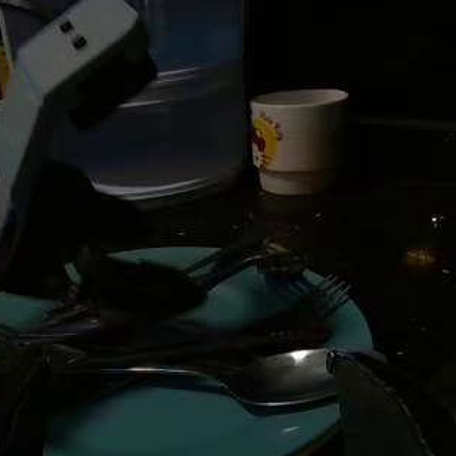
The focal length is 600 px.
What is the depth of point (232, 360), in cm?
28.2
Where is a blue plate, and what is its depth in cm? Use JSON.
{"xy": [145, 441], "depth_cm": 25.7}
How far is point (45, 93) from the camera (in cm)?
24.8
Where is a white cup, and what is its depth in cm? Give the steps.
Pixel: (297, 124)
Edge pixels: (253, 142), (343, 142)
Span in pixels = 343 - 253 = 90 px
Physical span ≈ 7.8 cm
Depth = focal length * physical span / span in pixels = 600 * 7.8 / 90 = 52.0 cm
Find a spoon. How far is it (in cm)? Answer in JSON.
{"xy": [292, 377], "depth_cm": 25.3}
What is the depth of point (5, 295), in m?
0.363
